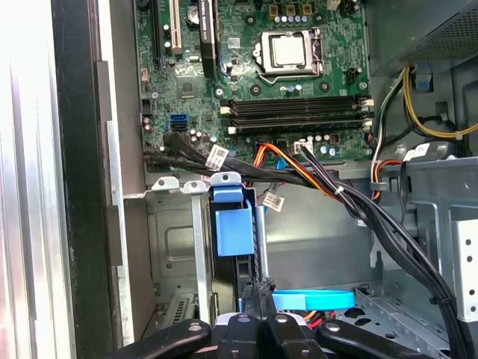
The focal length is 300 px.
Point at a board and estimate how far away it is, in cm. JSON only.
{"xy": [163, 80], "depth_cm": 30.5}
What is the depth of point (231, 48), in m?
0.31
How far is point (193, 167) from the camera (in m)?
0.25
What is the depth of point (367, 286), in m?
0.33
